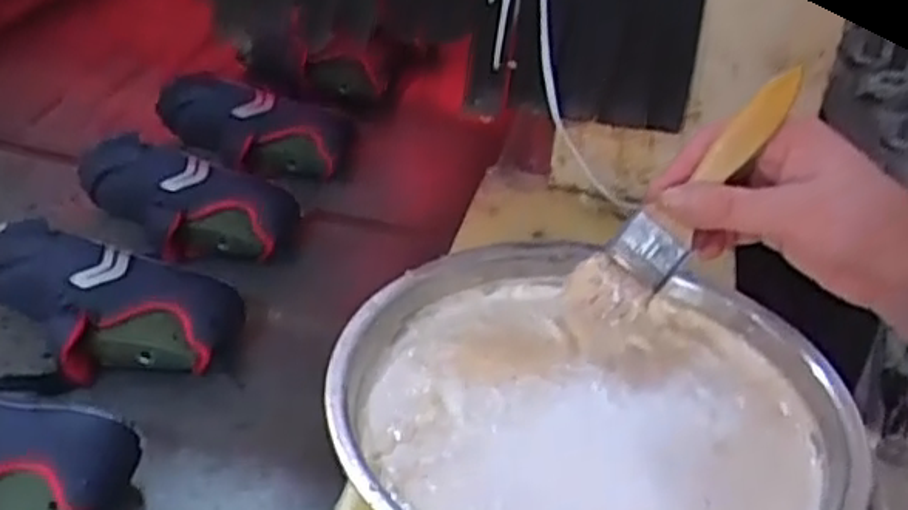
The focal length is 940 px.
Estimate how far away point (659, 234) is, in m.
0.450
